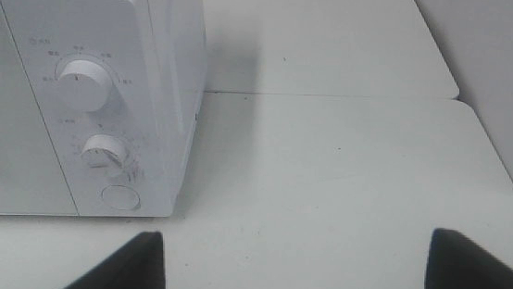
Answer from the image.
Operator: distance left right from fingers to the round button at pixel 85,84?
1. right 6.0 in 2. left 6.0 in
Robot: 2
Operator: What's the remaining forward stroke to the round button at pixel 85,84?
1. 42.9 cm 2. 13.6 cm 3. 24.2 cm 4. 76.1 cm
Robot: 3
